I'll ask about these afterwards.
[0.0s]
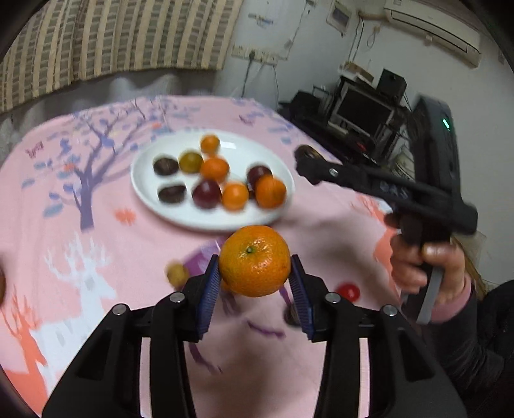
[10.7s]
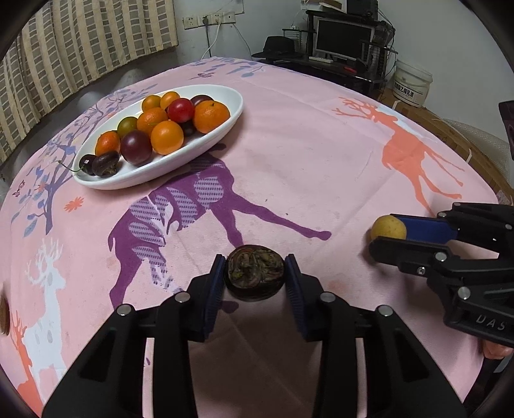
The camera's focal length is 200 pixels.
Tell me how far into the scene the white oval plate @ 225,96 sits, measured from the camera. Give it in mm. 263 mm
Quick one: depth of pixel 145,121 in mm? 205 mm
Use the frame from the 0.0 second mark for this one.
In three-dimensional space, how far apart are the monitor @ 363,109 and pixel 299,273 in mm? 1559 mm
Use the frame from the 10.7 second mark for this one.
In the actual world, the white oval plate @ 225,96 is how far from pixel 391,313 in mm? 314 mm
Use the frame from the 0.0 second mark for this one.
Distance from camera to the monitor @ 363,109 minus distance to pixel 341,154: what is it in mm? 172 mm
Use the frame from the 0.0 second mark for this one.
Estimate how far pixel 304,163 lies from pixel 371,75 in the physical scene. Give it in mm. 1605 mm
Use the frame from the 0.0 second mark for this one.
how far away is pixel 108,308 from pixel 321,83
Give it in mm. 1768 mm
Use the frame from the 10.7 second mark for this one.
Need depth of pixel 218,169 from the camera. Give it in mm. 189 mm
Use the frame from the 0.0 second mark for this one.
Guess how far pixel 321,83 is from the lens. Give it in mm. 1300 mm
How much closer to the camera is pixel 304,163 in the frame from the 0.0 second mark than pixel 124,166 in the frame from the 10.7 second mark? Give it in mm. 29 mm
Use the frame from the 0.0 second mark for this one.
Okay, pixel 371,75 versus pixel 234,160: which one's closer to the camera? pixel 234,160
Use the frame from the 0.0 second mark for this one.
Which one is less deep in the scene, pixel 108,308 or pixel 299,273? pixel 299,273
